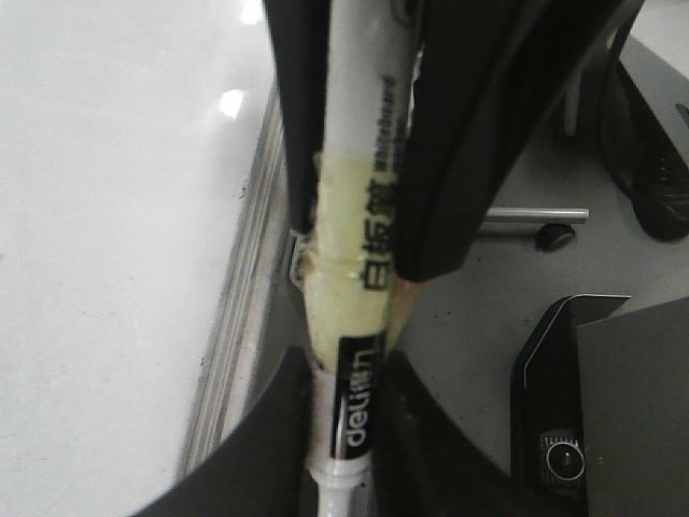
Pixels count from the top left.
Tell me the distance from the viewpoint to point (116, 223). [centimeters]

It's about 18.5 cm away.

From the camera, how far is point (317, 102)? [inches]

Estimated at 3.9 in.

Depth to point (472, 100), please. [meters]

Roughly 0.078 m.

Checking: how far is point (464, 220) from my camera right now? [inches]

About 3.9 in from the camera.

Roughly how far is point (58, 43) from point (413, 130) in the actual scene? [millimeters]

Approximately 166 mm.

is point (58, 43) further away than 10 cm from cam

Yes.

